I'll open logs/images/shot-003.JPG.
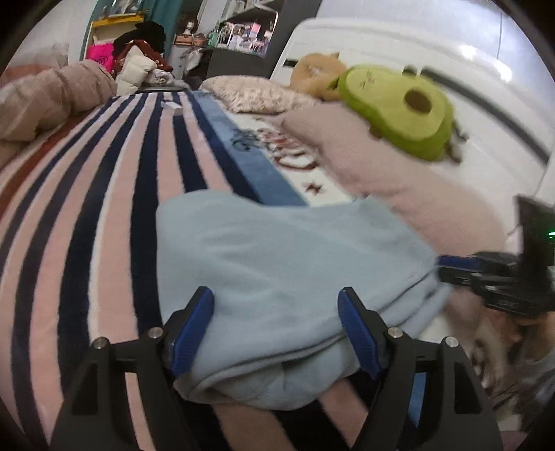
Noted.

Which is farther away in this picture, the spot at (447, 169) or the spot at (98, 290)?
spot at (447, 169)
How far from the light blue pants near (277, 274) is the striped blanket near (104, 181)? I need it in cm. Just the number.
27
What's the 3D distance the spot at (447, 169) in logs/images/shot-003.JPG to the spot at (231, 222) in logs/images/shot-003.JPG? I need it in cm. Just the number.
60
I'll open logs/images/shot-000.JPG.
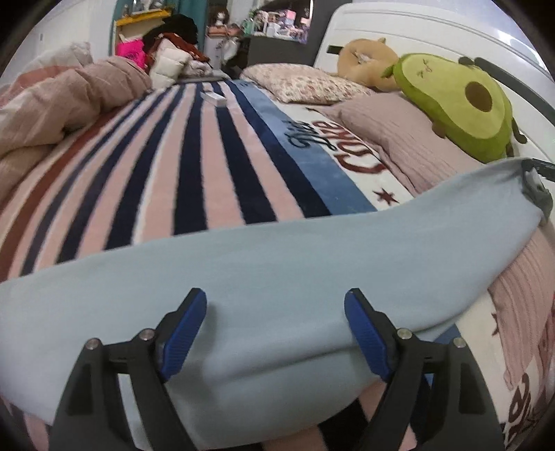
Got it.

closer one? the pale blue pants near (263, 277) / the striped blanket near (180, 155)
pale blue pants
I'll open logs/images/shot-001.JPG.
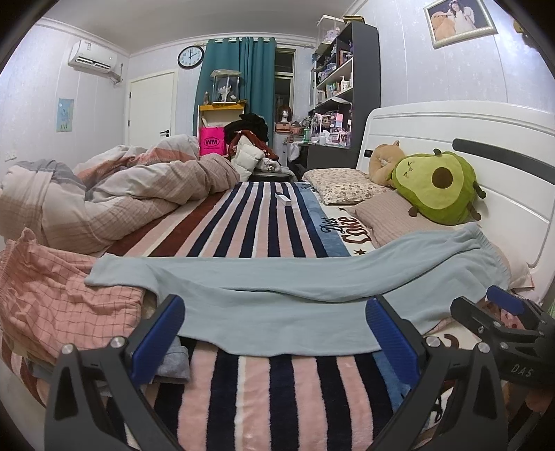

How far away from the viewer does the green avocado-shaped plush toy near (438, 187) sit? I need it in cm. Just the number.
58
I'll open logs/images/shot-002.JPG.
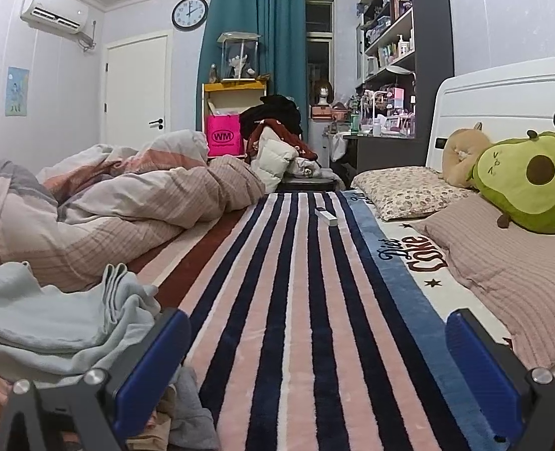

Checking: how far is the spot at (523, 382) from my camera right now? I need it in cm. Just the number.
6
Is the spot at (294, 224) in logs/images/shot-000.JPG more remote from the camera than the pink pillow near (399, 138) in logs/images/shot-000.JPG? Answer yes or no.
No.
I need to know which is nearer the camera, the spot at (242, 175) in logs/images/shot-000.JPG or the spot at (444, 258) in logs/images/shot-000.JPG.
spot at (444, 258) in logs/images/shot-000.JPG
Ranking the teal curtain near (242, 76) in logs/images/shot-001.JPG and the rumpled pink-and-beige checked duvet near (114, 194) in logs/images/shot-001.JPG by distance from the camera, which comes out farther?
teal curtain
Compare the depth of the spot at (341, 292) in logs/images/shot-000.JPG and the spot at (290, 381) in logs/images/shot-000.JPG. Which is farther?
spot at (341, 292) in logs/images/shot-000.JPG
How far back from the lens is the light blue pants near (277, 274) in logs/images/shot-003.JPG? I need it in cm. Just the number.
14
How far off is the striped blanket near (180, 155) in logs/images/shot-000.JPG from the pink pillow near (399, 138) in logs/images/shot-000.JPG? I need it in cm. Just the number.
37
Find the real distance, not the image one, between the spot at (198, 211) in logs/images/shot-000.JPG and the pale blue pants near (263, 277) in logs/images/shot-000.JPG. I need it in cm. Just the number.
10
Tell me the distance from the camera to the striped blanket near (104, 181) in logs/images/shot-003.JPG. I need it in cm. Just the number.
22
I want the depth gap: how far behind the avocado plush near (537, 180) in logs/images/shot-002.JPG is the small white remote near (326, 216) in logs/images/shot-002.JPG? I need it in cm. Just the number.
49
